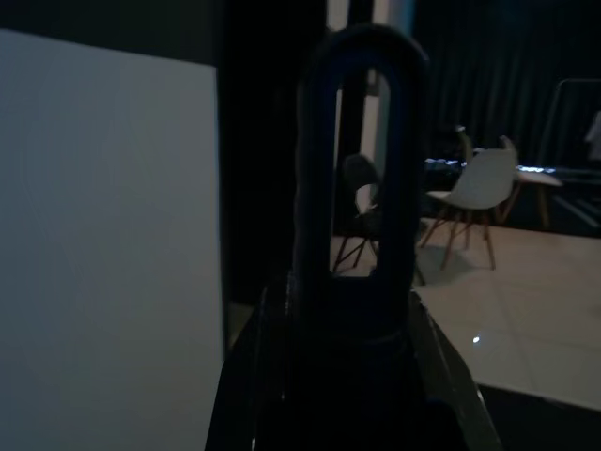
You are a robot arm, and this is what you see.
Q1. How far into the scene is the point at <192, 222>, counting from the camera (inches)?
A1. It's about 26.9 in away.

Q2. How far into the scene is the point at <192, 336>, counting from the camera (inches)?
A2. It's about 29.6 in away.

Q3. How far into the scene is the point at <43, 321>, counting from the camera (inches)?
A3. It's about 16.8 in away.

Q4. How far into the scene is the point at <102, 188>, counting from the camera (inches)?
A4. It's about 18.7 in away.

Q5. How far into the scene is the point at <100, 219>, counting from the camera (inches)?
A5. It's about 18.8 in away.

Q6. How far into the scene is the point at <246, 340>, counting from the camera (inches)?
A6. It's about 2.9 in away.

